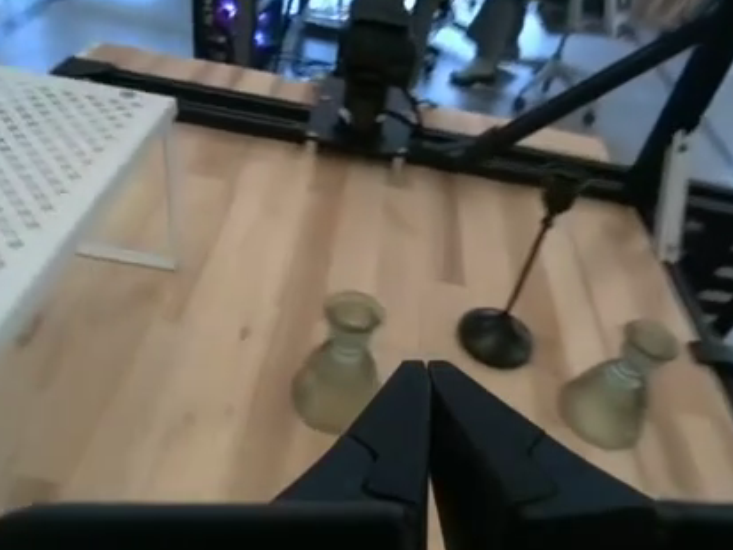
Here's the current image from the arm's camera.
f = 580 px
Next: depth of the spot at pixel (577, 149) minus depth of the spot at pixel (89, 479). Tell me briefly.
48.2 cm farther.
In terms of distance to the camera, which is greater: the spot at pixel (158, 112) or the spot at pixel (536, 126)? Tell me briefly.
My answer is the spot at pixel (536, 126).
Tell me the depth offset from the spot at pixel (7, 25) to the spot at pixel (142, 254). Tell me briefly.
Just about -245.3 cm.
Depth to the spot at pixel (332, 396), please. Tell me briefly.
About 42.0 cm.
